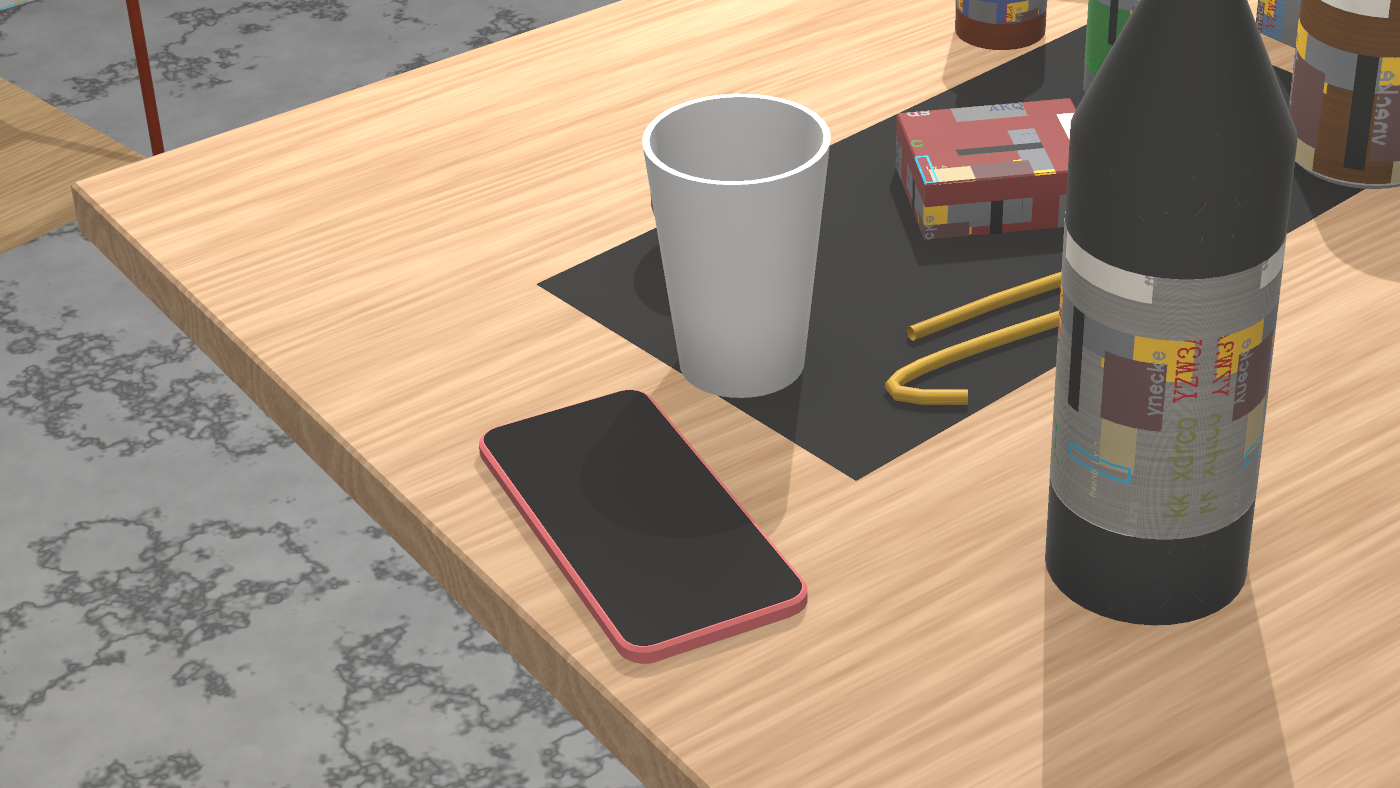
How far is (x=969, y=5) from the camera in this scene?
1.313 meters

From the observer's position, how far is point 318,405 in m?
1.068

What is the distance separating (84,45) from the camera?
2.765 meters

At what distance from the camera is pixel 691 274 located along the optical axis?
3.374ft

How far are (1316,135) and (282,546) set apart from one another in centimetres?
106.6

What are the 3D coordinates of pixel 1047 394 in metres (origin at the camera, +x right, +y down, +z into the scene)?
(0.145, 0.000, 1.058)

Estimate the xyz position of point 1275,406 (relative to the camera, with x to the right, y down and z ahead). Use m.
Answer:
(0.238, 0.005, 1.046)

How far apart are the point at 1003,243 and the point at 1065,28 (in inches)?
8.81

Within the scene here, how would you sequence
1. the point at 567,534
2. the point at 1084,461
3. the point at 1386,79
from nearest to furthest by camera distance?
the point at 1084,461
the point at 567,534
the point at 1386,79

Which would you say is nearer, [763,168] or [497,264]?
[763,168]

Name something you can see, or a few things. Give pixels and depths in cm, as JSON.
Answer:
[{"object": "cup", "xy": [738, 235], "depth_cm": 100.8}]

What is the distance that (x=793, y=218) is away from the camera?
101.2cm

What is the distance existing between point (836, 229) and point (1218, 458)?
32.0cm

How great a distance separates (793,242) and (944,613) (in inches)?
6.72

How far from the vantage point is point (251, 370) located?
110.9 cm

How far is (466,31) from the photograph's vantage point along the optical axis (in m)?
2.765

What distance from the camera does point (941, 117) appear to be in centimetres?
119.7

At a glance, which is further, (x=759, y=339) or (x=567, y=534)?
(x=759, y=339)
